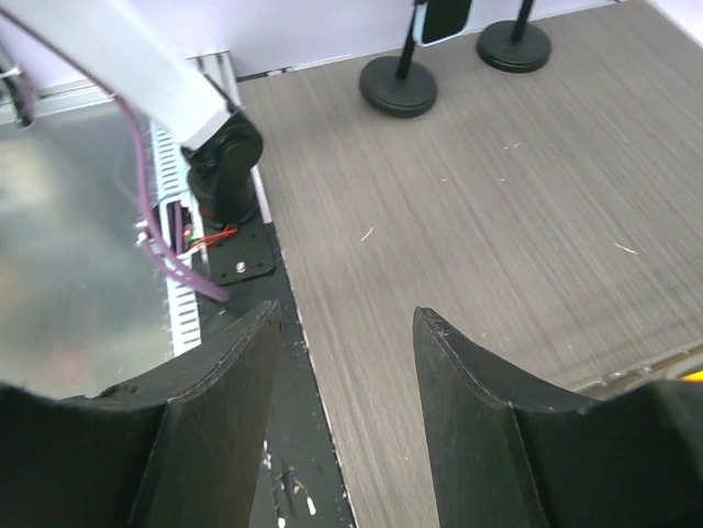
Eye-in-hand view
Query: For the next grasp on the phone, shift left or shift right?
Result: Going by the photo, right.
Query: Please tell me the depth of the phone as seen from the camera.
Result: It's about 47.2cm away.
